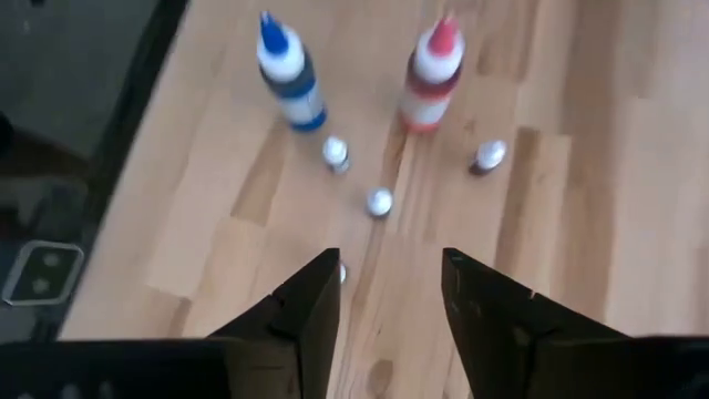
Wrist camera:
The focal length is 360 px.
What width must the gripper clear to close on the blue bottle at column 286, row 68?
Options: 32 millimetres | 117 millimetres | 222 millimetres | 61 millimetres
32 millimetres

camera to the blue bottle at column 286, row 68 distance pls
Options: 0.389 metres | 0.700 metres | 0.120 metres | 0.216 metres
0.216 metres

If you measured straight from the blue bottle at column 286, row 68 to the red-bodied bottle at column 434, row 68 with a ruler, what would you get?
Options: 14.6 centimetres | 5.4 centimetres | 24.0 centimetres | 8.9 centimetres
8.9 centimetres

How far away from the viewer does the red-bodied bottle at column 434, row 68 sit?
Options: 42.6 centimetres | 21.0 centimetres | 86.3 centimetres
21.0 centimetres

